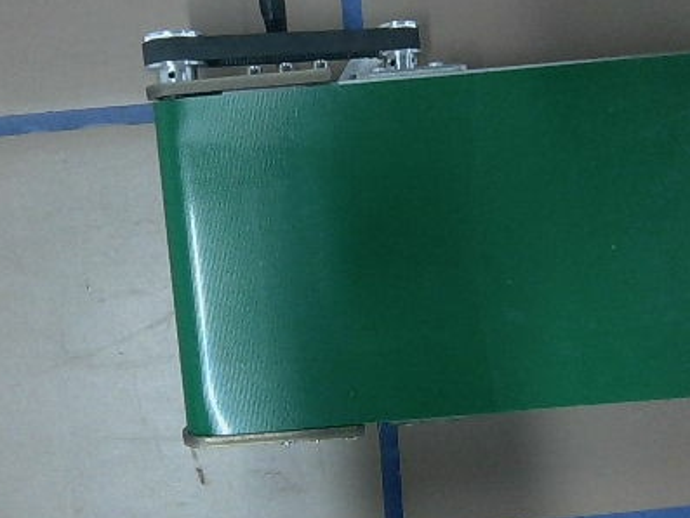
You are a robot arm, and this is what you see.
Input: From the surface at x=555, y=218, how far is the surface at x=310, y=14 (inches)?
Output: 6.3 in
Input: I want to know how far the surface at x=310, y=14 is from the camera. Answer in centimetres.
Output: 40.5 cm
